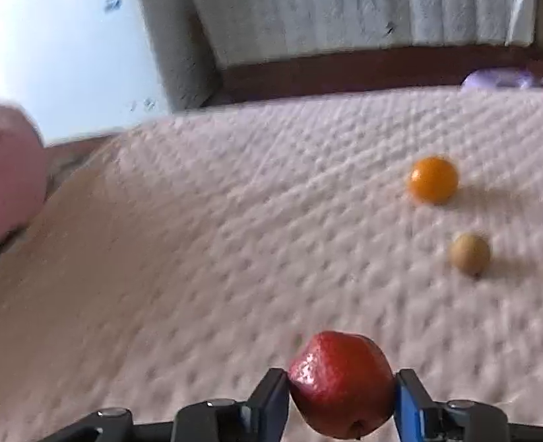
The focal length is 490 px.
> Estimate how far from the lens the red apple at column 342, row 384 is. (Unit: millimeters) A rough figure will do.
138 millimetres
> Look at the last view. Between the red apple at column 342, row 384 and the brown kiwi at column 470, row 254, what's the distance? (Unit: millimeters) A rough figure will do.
148 millimetres
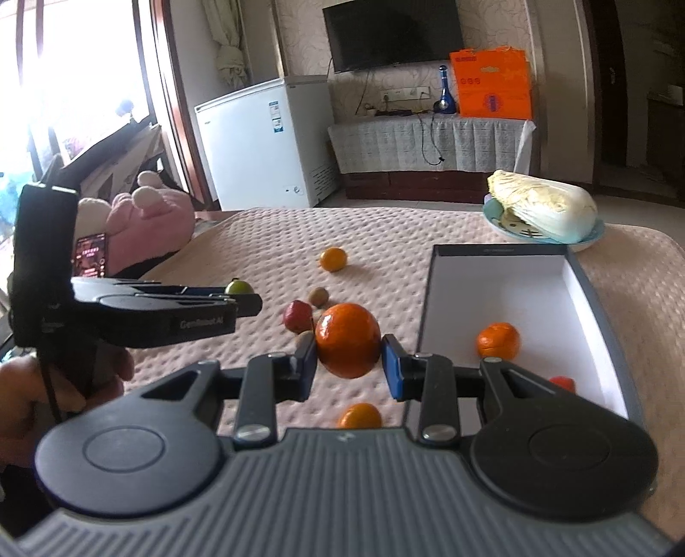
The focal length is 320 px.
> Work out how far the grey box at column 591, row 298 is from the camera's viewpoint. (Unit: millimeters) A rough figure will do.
241 millimetres
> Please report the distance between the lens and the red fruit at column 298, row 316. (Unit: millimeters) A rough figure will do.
331 millimetres
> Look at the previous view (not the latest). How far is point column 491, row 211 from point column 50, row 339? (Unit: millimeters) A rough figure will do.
301 millimetres
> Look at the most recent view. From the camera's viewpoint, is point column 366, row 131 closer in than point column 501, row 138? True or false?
false
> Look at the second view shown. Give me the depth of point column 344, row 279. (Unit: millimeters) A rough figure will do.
420 millimetres
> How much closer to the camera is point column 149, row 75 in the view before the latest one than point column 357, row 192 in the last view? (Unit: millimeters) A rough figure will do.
340 millimetres
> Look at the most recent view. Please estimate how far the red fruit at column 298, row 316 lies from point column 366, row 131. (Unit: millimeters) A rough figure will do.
1685 millimetres
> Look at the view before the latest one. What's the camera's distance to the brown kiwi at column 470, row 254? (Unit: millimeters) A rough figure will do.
253 millimetres
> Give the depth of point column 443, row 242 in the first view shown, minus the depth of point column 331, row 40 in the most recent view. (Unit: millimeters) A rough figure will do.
-1546 millimetres
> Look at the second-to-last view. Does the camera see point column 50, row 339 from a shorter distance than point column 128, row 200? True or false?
true
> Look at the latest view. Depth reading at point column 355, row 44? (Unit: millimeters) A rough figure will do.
1794 millimetres
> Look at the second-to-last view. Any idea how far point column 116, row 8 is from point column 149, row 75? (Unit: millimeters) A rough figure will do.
280 millimetres
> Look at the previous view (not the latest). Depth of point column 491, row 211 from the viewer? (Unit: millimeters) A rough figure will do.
304 millimetres
